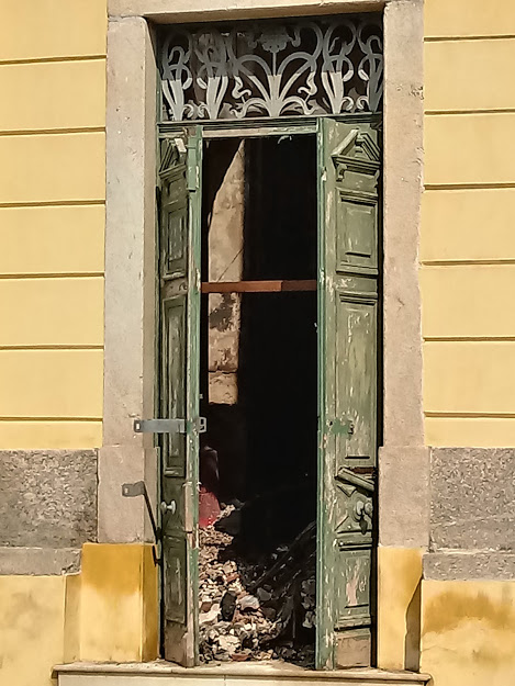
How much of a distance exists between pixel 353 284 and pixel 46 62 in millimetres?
2220

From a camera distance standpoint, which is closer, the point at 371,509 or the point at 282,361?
the point at 371,509

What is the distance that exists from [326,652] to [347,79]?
3.26 meters

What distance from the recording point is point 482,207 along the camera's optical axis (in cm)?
745

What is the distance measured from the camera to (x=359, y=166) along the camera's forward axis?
25.3 feet

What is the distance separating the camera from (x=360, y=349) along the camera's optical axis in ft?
25.2

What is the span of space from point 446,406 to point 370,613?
4.07 ft

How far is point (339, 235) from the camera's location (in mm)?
7613

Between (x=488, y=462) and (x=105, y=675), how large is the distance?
2.38m

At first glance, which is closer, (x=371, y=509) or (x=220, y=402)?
(x=371, y=509)

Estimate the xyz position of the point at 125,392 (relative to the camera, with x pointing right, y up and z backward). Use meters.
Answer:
(-0.75, -0.28, -7.72)

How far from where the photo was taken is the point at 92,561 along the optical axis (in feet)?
25.1

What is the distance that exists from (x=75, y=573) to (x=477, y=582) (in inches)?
87.5

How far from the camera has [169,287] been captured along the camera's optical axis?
7918 millimetres

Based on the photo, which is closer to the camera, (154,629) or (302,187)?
(154,629)

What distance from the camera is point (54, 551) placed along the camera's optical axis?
7.53m

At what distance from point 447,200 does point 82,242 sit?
6.87 ft

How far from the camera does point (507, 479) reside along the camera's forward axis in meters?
7.30

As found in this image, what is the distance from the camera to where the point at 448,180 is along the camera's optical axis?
750cm

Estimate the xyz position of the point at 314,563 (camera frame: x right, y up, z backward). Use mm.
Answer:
(401, -1548, -9516)

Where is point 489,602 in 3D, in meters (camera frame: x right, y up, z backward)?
(1.21, -1.36, -7.11)
